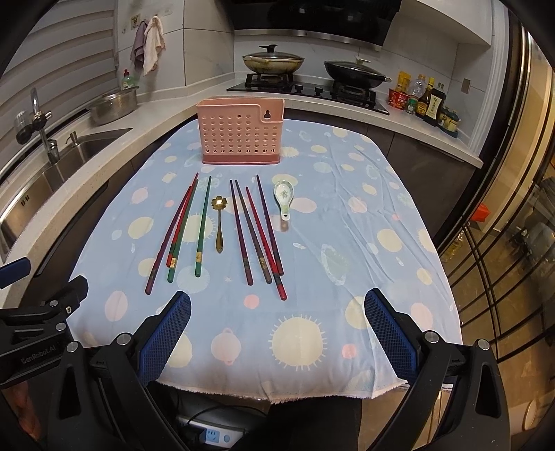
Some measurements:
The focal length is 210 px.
> How far is the pink perforated utensil holder @ x=240, y=135 from me, looking through this camera, in mm? No need to be exact.
421
> what depth is the white ceramic spoon @ x=283, y=197 at
Measure in mm. No need to be exact.
396
> Straight-line distance, the gold flower-headed spoon @ x=219, y=222 to the white ceramic spoon @ x=283, y=197, in mm? No need to be exact.
128
> Please tell me the depth of the blue patterned cloth @ x=364, y=243 as seen from the camera. Measure in mm. No need to be exact.
340
> The pink perforated utensil holder @ x=240, y=135 and the blue patterned cloth @ x=364, y=243: distance, in mm? No need to be exact.
328
> Quick one: depth of the gold flower-headed spoon @ x=219, y=222, in mm? No need to be exact.
347
